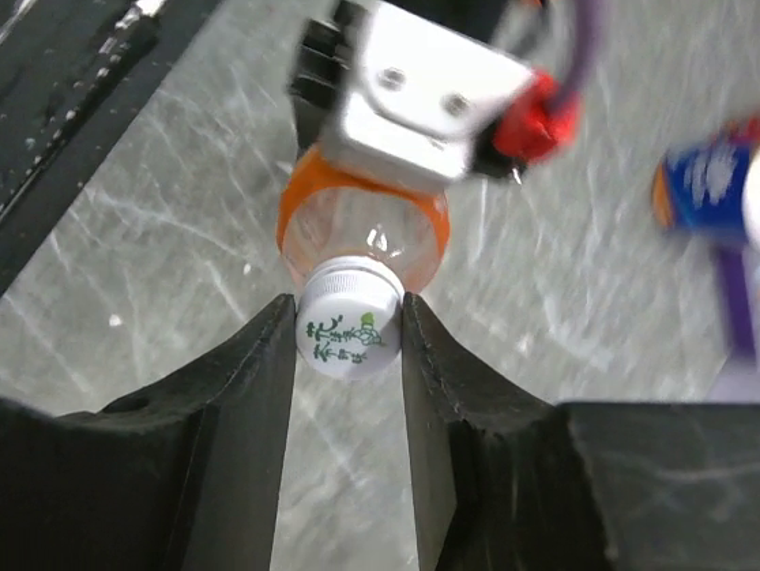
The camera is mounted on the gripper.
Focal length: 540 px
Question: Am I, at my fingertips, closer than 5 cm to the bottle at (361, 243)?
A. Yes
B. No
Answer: A

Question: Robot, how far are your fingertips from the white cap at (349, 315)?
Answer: 0.4 in

